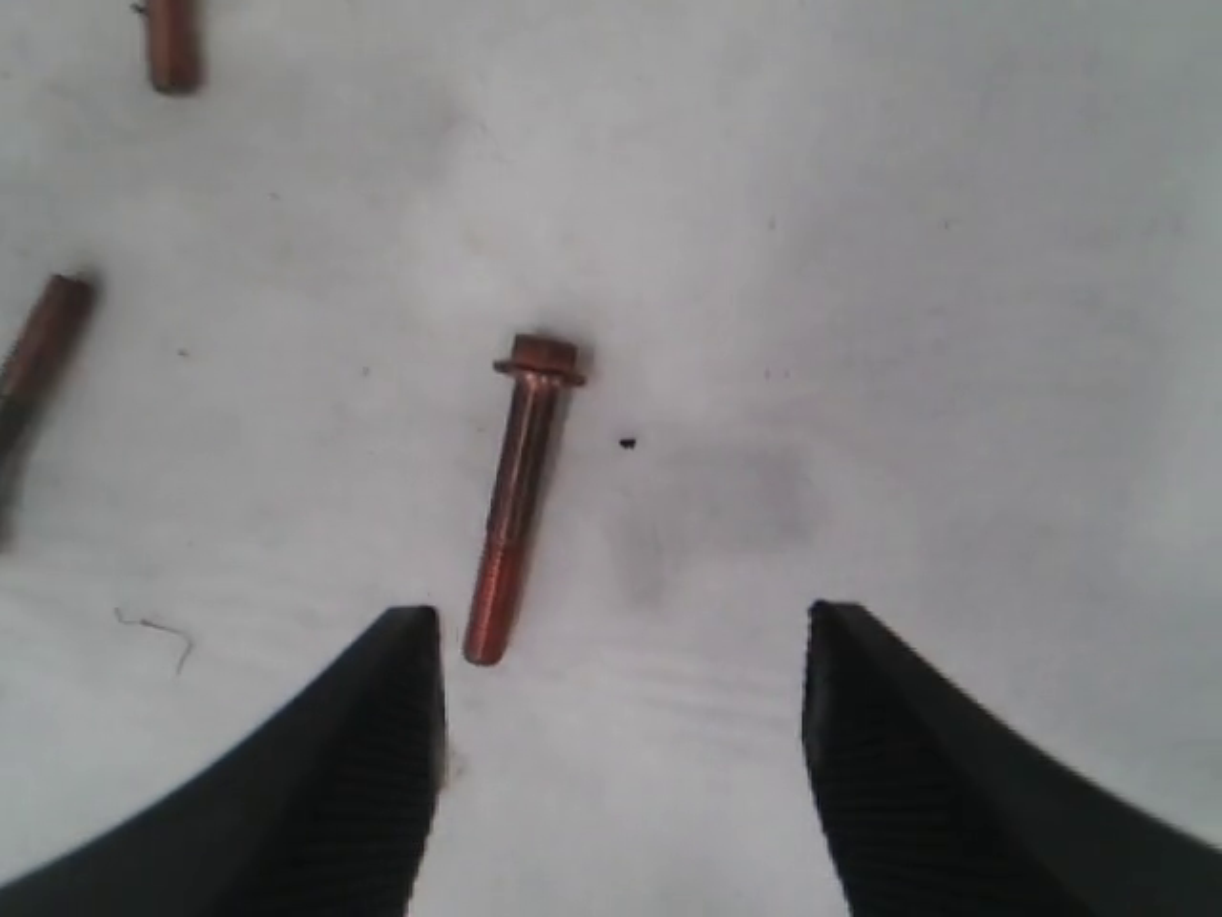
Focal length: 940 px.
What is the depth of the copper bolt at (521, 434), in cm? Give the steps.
Actual size ≈ 6.6 cm
Edge pixels: (468, 617), (550, 336)
Size in the image = √((550 − 468)² + (617 − 336)²) = 293 px
Distance = focal length × actual size / size in the image = 940 × 6.6 / 293 = 21.2 cm
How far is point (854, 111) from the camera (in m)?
0.210
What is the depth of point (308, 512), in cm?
21.8
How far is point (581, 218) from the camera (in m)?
0.214
